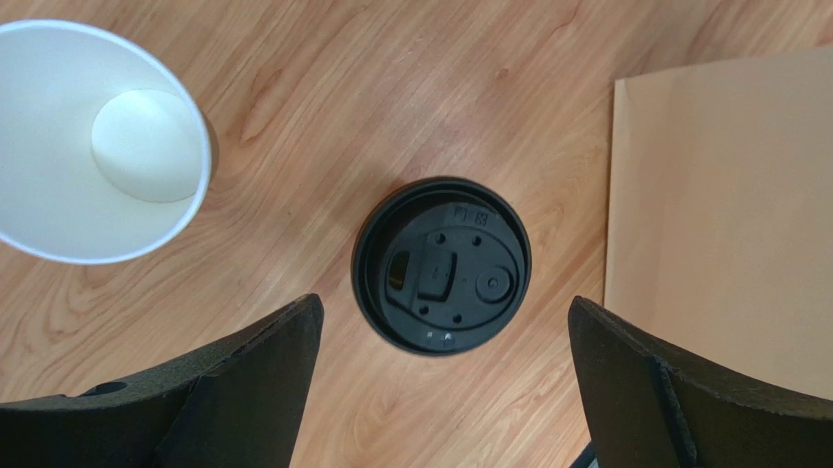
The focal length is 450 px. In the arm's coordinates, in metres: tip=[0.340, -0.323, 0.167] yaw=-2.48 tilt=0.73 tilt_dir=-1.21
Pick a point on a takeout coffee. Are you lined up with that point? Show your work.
Takeout coffee: at (442, 265)
Where the gripper would land, going straight down: (415, 272)
Offset right in the image ≈ 0.012 m
Offset up in the image ≈ 0.003 m
Image right, in the arm's axes = (cos(yaw), sin(yaw)) = (cos(-2.48), sin(-2.48)) = (-0.789, -0.614)
Image up, in the arm's axes = (-sin(yaw), cos(yaw)) = (0.614, -0.789)
Move = offset right × image right + offset up × image up = 0.012 × (-0.789, -0.614) + 0.003 × (0.614, -0.789) = (-0.008, -0.010) m
Target = tip + move = (0.340, -0.323) + (-0.008, -0.010) = (0.332, -0.333) m
Distance to move = √((-0.008)² + (-0.010)²) = 0.013 m
Lined up (within 0.02 m)? 0.013 < 0.02, so yes
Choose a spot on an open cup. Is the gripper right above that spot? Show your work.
Open cup: at (98, 155)
Where the gripper would land, going straight down: (415, 272)
Offset right in the image ≈ -0.157 m
Offset up in the image ≈ 0.052 m
Image right, in the arm's axes = (cos(yaw), sin(yaw)) = (cos(-2.48), sin(-2.48)) = (-0.789, -0.614)
Image up, in the arm's axes = (-sin(yaw), cos(yaw)) = (0.614, -0.789)
Move = offset right × image right + offset up × image up = -0.157 × (-0.789, -0.614) + 0.052 × (0.614, -0.789) = (0.156, 0.055) m
Target = tip + move = (0.340, -0.323) + (0.156, 0.055) = (0.496, -0.268) m
Distance to move = √(0.156² + 0.055²) = 0.165 m
Lined up (within 0.02 m)? 0.165 ≥ 0.02, so no
